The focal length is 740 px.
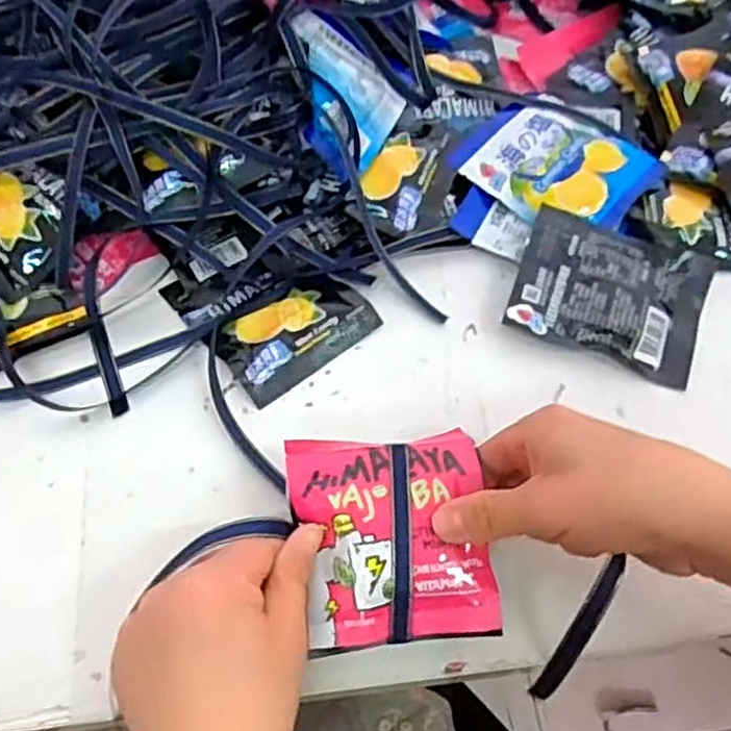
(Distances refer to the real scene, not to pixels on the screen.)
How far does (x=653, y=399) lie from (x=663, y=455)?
0.421 feet

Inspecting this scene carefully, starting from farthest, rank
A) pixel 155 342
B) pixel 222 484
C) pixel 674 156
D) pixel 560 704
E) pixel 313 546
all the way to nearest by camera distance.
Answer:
pixel 560 704, pixel 674 156, pixel 155 342, pixel 222 484, pixel 313 546

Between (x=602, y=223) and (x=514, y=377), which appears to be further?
(x=602, y=223)

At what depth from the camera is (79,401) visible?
0.40 metres

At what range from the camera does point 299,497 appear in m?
0.33

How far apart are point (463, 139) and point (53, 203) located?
0.846ft

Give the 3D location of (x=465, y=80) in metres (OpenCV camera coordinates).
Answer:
(0.069, -0.197, 0.518)

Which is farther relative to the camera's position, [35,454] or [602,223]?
[602,223]

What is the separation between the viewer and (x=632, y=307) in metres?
0.43

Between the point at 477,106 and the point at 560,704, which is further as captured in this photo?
the point at 560,704

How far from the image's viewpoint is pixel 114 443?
394mm

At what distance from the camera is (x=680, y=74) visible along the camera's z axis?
49.3 cm

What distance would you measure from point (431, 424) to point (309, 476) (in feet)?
0.31

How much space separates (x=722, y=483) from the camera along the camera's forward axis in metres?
0.28

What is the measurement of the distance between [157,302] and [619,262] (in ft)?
0.90

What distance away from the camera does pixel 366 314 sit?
427 mm

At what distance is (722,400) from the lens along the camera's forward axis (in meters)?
0.41

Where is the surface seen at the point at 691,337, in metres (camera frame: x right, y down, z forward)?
(0.186, -0.016, 0.427)

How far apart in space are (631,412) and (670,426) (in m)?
0.02

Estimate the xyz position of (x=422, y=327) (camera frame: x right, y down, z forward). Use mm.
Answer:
(33, -22, 433)

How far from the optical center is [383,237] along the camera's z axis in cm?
45.1

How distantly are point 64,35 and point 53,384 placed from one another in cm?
20.1

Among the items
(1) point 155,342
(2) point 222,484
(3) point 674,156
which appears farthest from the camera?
(3) point 674,156
